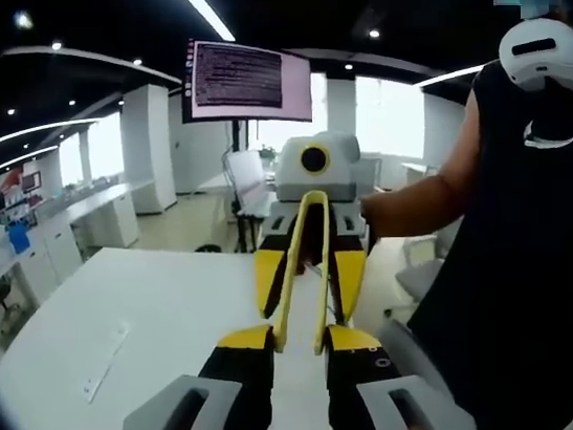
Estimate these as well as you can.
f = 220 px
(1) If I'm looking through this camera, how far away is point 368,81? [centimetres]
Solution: 398.3cm
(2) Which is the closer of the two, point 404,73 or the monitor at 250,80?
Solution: The monitor at 250,80
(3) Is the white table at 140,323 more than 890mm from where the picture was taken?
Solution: No
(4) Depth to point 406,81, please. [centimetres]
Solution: 382.6cm
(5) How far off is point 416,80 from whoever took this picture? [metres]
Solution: 3.714m
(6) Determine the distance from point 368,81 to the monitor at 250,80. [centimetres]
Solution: 444.8cm
